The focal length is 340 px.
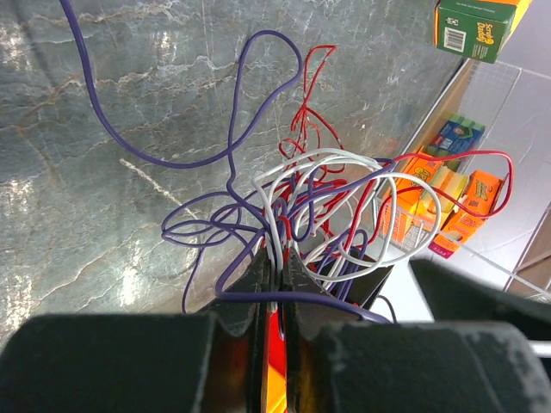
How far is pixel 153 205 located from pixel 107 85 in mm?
63

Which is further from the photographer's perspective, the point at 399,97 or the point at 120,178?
the point at 399,97

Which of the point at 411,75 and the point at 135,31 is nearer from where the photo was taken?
the point at 135,31

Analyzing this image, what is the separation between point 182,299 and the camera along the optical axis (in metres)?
0.231

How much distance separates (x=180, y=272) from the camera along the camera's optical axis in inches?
8.38

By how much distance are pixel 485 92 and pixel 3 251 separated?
0.723 m

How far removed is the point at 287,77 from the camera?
0.660 ft

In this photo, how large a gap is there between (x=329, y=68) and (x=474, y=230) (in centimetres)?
42.0

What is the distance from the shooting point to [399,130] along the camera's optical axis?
44.9cm

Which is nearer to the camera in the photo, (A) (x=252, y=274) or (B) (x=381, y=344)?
(B) (x=381, y=344)

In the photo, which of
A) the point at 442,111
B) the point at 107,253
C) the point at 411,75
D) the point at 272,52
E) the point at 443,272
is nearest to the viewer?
the point at 107,253

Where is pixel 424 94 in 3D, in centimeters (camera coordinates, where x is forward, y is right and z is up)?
(46.0, 19.6, 15.5)

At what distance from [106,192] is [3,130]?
0.146 feet

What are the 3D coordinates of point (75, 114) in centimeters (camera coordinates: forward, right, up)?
(11.7, -7.2, 3.2)

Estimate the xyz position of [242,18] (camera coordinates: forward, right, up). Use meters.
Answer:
(0.153, -0.018, 0.086)

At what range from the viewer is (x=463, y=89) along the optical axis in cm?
61.0

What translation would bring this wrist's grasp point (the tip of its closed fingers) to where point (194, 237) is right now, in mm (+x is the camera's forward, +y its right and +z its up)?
(58, -51, 1)

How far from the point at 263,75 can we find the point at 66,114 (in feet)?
0.337

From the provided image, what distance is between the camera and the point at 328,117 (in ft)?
0.884

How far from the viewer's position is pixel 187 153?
0.549ft

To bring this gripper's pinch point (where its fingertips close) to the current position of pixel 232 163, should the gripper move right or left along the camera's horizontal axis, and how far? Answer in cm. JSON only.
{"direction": "left", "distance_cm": 2.6}

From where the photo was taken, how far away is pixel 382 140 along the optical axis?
1.354 feet

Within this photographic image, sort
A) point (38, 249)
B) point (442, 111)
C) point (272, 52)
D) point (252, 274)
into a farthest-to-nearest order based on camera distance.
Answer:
1. point (442, 111)
2. point (272, 52)
3. point (38, 249)
4. point (252, 274)

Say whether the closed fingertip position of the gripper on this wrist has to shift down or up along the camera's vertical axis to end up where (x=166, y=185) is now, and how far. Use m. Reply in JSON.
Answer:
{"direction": "up", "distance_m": 0.030}

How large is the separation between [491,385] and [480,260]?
2.708ft

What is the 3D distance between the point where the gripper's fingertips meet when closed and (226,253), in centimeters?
10.6

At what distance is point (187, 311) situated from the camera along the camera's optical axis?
76 millimetres
